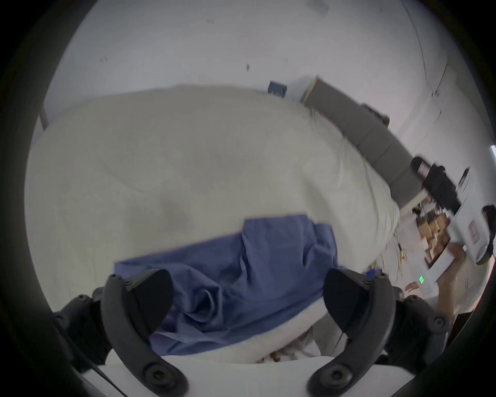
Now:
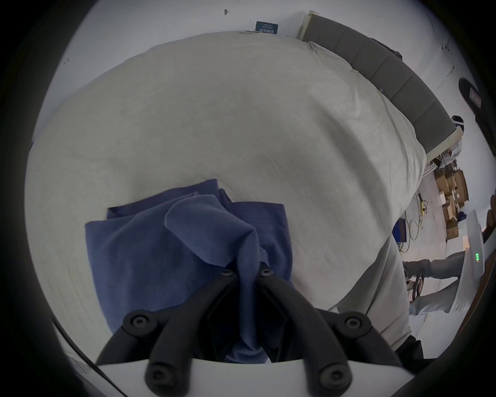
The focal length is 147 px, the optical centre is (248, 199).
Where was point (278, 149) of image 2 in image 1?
[279, 216]
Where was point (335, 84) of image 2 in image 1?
[325, 159]
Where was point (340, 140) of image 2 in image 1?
[321, 210]
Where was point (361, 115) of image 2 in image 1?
[341, 186]
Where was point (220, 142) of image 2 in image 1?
[245, 206]
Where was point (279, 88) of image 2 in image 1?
[284, 166]
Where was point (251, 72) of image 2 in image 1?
[265, 148]
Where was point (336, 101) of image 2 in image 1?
[323, 176]
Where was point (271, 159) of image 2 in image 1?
[275, 222]
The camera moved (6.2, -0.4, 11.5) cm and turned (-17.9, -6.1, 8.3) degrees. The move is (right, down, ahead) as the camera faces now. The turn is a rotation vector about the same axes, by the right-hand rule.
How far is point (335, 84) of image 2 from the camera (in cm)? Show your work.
In image 1: (325, 159)
Lens distortion: too large to triangulate
Depth by eye ≈ 34.0 cm
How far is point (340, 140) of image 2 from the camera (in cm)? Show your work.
In image 1: (321, 210)
Lens distortion: too large to triangulate
Depth by eye ≈ 24.5 cm
